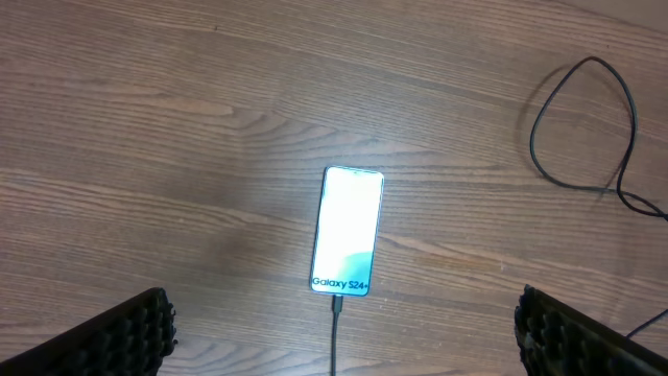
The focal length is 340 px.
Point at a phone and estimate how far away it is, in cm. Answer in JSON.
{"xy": [349, 217], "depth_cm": 42.6}
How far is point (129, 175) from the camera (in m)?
0.395
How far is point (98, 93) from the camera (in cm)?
39.1
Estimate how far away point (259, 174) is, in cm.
41.8
